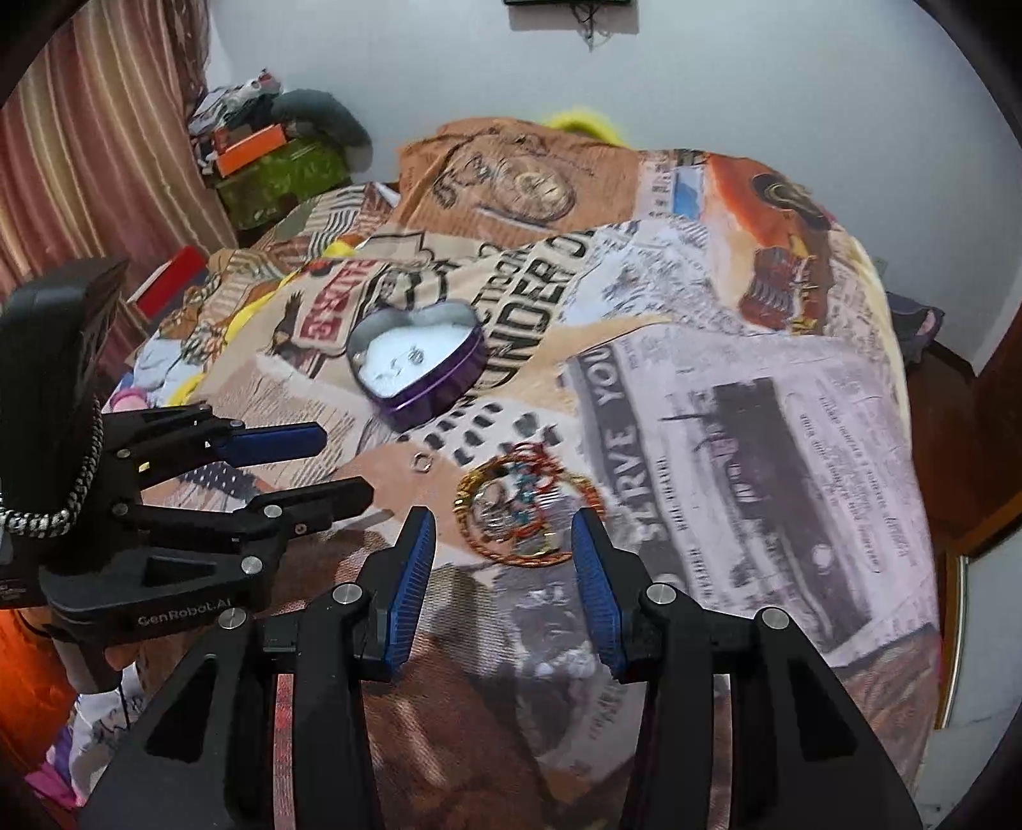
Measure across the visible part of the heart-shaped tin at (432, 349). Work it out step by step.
Actual size ≈ 9.0 cm
Edges: (360, 386), (480, 326)
Size in pixels = √((480 - 360)² + (386 - 326)²) = 134 px
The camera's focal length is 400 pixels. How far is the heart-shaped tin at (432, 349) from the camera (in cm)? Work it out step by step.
Distance from the camera = focal length × actual size / size in pixels = 400 × 9.0 / 134 = 26.9 cm
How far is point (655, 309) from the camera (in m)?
0.255
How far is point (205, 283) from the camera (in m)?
0.781
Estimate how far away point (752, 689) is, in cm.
5.2
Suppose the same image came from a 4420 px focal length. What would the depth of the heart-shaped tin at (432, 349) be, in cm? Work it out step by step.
Distance from the camera = focal length × actual size / size in pixels = 4420 × 9.0 / 134 = 296.9 cm
